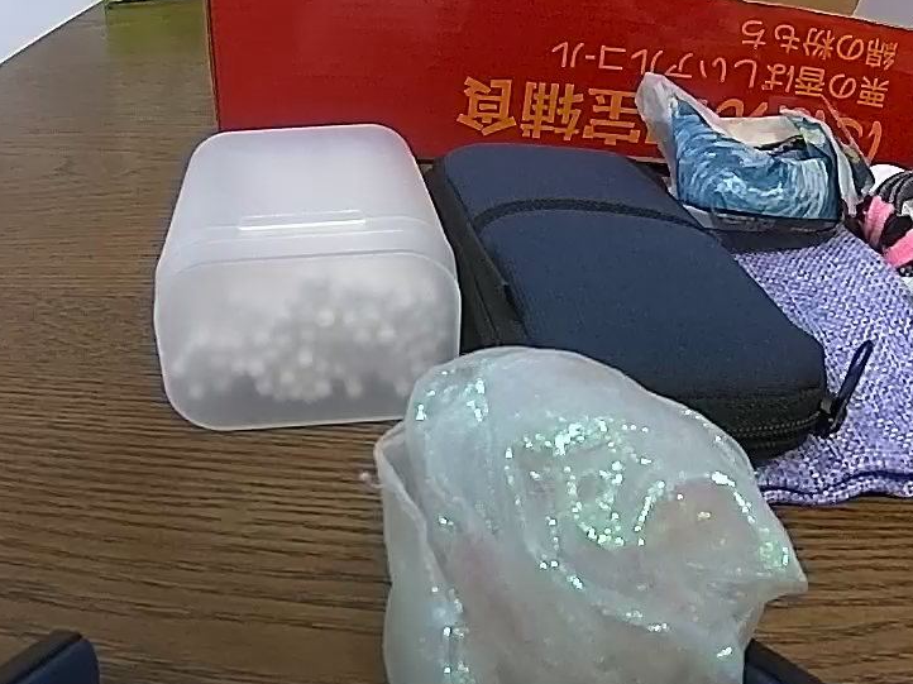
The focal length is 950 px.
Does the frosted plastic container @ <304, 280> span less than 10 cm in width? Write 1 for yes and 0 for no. 1
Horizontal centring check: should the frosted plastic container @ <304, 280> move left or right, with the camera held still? right
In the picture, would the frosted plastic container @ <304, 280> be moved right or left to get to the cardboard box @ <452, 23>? right
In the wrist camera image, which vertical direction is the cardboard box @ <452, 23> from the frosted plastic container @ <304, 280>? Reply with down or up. up
